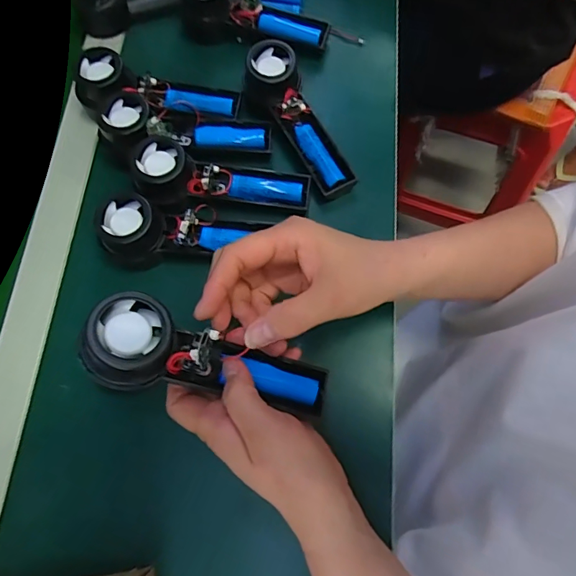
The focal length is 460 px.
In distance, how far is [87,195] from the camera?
1.382ft

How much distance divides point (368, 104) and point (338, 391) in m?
0.297

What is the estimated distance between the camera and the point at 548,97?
767mm

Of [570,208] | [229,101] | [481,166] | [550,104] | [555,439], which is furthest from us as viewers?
[481,166]

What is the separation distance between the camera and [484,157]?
1.236 m

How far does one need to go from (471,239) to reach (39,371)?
1.210 ft

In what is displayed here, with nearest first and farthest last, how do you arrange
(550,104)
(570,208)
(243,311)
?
(243,311), (570,208), (550,104)

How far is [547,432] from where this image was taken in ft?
0.825

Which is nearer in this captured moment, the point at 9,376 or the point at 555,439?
the point at 555,439

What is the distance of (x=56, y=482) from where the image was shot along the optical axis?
1.203ft

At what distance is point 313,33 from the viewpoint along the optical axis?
0.481 meters

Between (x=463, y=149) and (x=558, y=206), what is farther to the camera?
(x=463, y=149)

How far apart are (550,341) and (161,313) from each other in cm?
23.5

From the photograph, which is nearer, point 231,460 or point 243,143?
point 231,460

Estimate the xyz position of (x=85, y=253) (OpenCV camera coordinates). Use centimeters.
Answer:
(-18.6, -3.2, 41.8)

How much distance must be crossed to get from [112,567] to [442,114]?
2.564 ft

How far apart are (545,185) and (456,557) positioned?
3.864ft

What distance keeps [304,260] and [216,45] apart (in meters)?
0.339

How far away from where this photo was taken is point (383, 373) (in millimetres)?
380

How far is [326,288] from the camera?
0.279 metres

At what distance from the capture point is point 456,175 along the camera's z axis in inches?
49.66

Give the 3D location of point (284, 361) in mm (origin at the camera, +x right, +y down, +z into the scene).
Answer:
(-2, 50, 314)

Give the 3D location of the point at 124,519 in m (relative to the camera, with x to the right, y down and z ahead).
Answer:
(-0.133, 0.187, 0.369)
